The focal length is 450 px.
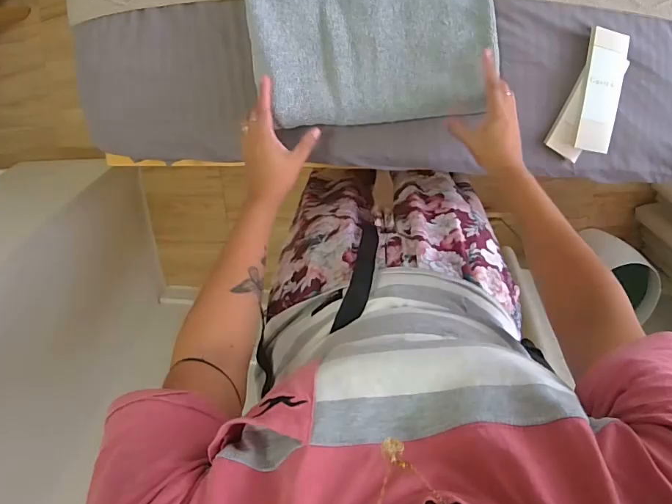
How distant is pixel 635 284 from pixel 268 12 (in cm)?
124.2

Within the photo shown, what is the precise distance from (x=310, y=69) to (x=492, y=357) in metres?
0.414

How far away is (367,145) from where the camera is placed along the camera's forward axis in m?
0.616

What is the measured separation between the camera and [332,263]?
602 millimetres

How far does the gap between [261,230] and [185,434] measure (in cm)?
29.1

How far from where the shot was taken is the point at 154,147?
2.140 ft

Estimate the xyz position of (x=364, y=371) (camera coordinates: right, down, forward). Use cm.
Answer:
(1.8, 7.6, 28.1)

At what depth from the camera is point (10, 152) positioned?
51.36 inches

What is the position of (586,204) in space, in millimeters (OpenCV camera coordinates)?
(797, -132, 1275)

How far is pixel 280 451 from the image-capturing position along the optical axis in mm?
253

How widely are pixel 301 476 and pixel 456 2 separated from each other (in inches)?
21.04

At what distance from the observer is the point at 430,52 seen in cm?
52.2

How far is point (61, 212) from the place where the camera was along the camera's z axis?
0.919m

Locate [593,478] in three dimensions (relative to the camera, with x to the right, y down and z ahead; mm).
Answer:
(127, 119, 180)

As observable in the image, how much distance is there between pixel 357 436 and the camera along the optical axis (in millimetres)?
248

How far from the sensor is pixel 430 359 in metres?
0.281
